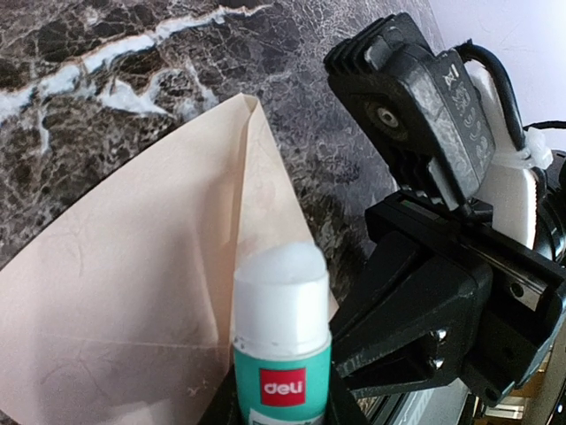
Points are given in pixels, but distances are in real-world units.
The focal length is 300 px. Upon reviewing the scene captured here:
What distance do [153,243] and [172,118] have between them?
1.47 inches

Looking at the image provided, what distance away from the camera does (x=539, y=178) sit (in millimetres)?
73

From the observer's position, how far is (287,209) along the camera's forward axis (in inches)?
4.59

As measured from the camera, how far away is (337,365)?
0.306 feet

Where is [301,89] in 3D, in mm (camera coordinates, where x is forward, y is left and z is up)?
(129, -11, 56)

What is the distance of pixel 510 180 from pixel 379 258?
58 millimetres

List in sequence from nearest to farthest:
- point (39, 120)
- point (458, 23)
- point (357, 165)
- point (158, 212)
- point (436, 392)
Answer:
point (39, 120), point (158, 212), point (357, 165), point (436, 392), point (458, 23)

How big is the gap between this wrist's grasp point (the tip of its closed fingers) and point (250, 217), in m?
0.06

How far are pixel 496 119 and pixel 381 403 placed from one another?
0.651 ft

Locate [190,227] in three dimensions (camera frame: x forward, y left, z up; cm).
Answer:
(8.7, 2.5, -0.4)

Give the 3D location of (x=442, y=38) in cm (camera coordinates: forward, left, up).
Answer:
(52.3, -36.8, 38.5)

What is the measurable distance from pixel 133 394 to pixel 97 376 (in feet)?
0.04

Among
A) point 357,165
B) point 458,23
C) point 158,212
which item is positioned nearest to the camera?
point 158,212

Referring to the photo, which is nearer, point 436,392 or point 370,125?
point 370,125

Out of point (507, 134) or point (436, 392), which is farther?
point (436, 392)

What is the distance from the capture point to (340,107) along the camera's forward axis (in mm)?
153

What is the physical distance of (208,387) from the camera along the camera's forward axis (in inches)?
3.40

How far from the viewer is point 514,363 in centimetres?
8.0

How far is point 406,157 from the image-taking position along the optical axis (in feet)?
0.27

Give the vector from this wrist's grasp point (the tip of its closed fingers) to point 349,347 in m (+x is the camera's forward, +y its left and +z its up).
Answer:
(0.002, -0.023, 0.009)

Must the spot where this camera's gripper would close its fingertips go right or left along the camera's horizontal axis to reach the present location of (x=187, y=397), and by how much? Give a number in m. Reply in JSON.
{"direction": "left", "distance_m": 0.030}

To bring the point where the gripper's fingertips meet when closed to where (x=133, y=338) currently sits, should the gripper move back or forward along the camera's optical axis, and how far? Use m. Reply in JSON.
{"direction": "back", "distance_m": 0.021}

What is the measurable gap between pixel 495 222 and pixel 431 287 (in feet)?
0.13

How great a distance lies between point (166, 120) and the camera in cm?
8.3

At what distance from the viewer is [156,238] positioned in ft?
0.26

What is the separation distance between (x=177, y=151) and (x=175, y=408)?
0.08 metres

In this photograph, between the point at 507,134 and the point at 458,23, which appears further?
the point at 458,23
